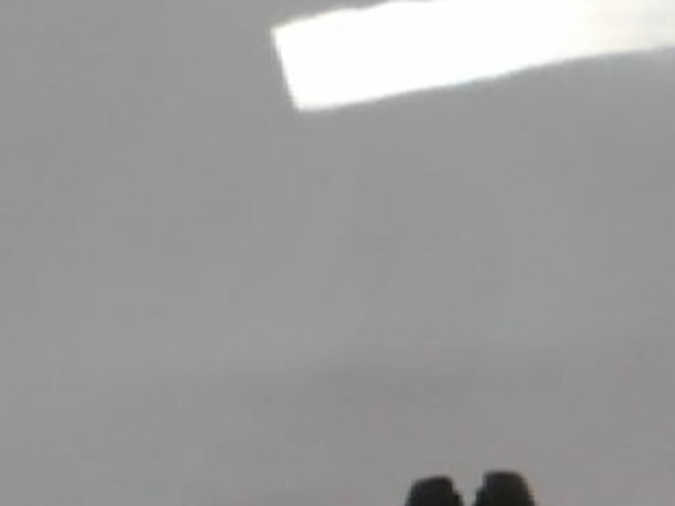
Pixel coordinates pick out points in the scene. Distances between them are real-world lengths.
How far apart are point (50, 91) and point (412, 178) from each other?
0.239 ft

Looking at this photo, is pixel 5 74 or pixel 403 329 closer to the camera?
pixel 403 329

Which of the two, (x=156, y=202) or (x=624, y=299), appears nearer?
(x=624, y=299)

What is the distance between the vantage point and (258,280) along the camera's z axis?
0.195m

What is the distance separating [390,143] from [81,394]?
0.071 meters

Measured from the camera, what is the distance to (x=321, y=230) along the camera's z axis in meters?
0.195

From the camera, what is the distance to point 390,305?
189 mm

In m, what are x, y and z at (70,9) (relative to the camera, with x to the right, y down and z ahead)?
(-0.052, -0.048, 0.218)

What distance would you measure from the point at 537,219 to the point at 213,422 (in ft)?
0.222

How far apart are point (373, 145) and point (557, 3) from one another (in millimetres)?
44

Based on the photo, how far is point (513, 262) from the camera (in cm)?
18.6

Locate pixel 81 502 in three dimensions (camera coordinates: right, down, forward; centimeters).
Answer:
(-4.4, 4.3, 19.0)

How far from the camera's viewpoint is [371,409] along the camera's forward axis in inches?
7.25

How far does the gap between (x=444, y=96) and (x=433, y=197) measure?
0.066 feet

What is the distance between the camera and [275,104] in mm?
204

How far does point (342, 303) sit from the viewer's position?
19.0cm

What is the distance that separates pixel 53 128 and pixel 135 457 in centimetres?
6.5

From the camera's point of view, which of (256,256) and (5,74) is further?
(5,74)

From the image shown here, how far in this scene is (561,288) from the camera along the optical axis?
0.183 m

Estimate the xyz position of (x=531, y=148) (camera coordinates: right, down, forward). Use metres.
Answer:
(0.035, -0.019, 0.191)

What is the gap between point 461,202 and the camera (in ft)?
0.627
